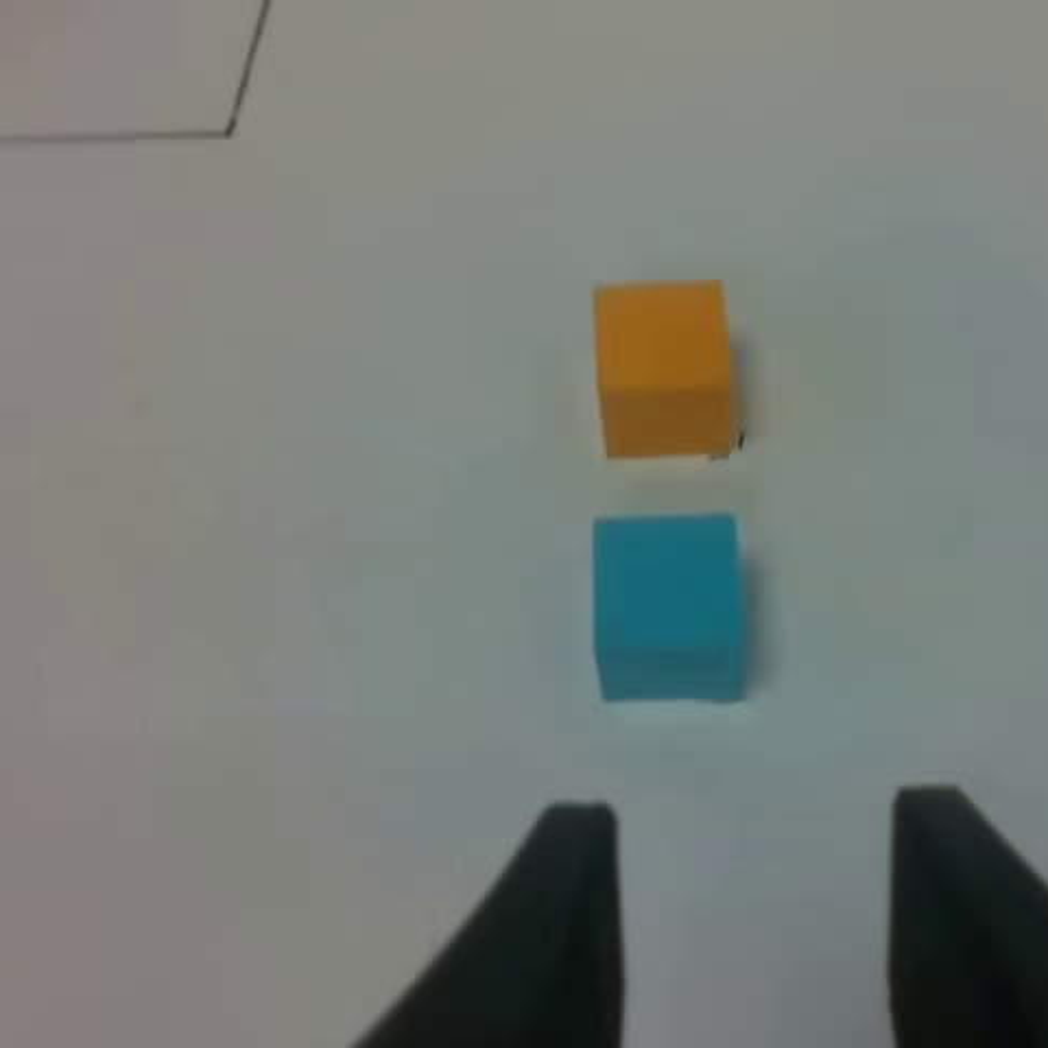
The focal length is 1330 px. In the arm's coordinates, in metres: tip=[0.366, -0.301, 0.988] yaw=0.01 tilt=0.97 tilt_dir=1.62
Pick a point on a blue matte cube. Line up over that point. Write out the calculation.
Blue matte cube: pixel (667, 577)
Going straight down, the gripper lands: below the picture
Error right in the picture ≈ -0.015 m
Error up in the picture ≈ 0.144 m
Picture right, in the arm's axes = (cos(yaw), sin(yaw)) = (cos(0.01), sin(0.01)) = (1.000, 0.010)
Picture up, in the arm's axes = (-sin(yaw), cos(yaw)) = (-0.010, 1.000)
Move = error right · picture right + error up · picture up = -0.015 · (1.000, 0.010) + 0.144 · (-0.010, 1.000) = (-0.016, 0.144) m
Target = tip + move = (0.366, -0.301) + (-0.016, 0.144) = (0.350, -0.157) m
Length of the move = √((-0.016)² + 0.144²) = 0.145 m
Already lined up (within 0.02 m)? 0.145 ≥ 0.02, so no
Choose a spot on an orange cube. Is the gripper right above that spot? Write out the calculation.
Orange cube: pixel (662, 332)
Going straight down, the gripper lands: below the picture
Error right in the picture ≈ -0.015 m
Error up in the picture ≈ 0.229 m
Picture right, in the arm's axes = (cos(yaw), sin(yaw)) = (cos(0.01), sin(0.01)) = (1.000, 0.010)
Picture up, in the arm's axes = (-sin(yaw), cos(yaw)) = (-0.010, 1.000)
Move = error right · picture right + error up · picture up = -0.015 · (1.000, 0.010) + 0.229 · (-0.010, 1.000) = (-0.017, 0.229) m
Target = tip + move = (0.366, -0.301) + (-0.017, 0.229) = (0.349, -0.072) m
Length of the move = √((-0.017)² + 0.229²) = 0.230 m
Lined up (within 0.02 m)? 0.230 ≥ 0.02, so no
